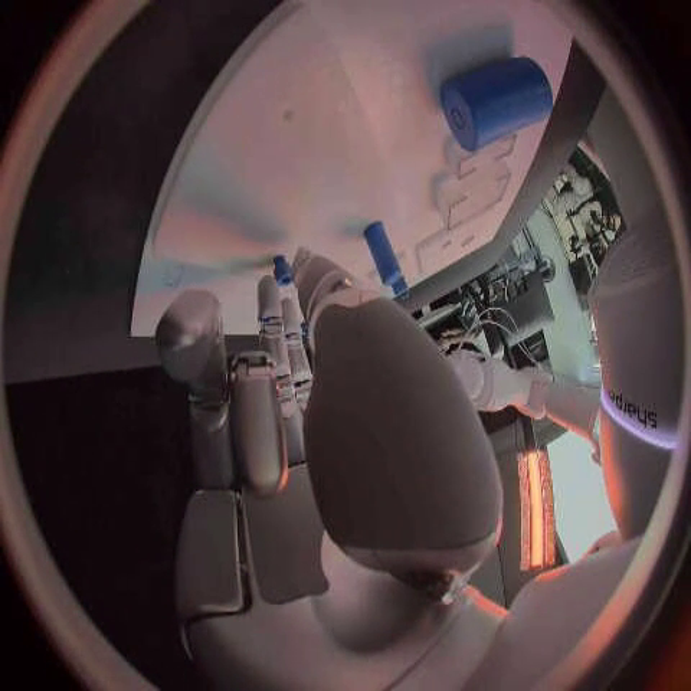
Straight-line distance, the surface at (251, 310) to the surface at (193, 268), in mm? ~91 millimetres
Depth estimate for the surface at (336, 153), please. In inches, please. ~3.3 inches
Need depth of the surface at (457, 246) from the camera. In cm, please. ~25.3 centimetres
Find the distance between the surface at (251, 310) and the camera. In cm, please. ~19.5 centimetres
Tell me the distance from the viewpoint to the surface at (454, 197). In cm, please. ~12.8 centimetres
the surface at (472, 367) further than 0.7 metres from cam no
